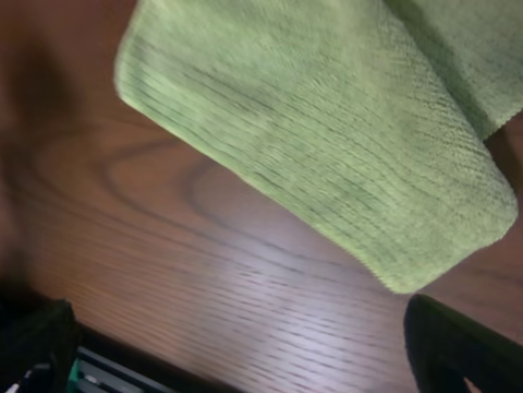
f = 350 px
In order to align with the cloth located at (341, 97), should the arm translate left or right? Going by the photo, right.
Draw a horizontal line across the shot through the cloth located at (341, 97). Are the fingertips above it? No.
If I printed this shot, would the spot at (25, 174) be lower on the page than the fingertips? No.
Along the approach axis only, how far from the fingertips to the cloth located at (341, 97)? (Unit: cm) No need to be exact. The cloth located at (341, 97) is 16 cm ahead.
